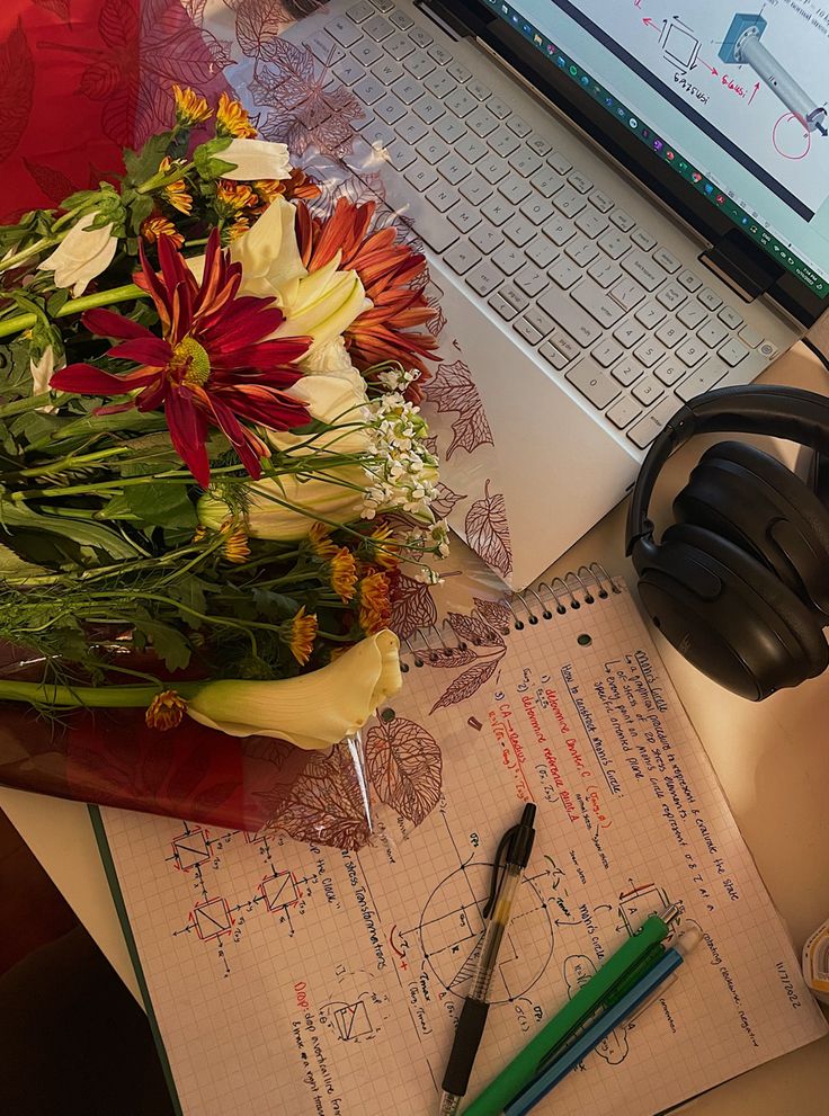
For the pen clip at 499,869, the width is 7 millimeters.
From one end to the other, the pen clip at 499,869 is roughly 50 millimeters.
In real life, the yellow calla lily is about 89 millimeters long.
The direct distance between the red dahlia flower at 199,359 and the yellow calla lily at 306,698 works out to 173 millimeters.
